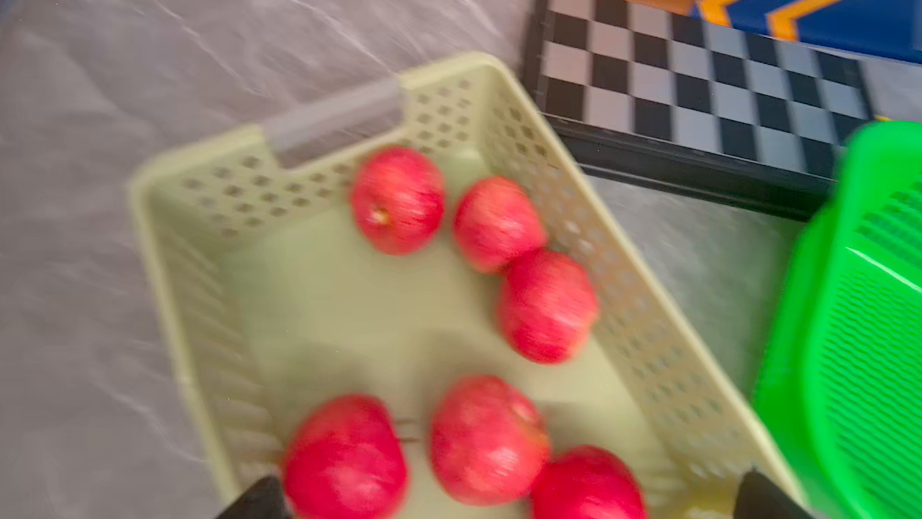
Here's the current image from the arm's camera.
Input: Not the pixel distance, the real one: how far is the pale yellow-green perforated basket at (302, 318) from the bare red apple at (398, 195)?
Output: The distance from the pale yellow-green perforated basket at (302, 318) to the bare red apple at (398, 195) is 9.4 cm.
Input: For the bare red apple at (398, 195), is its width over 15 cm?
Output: Nope.
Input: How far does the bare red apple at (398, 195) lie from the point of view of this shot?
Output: The camera's distance to the bare red apple at (398, 195) comes out to 27.4 cm.
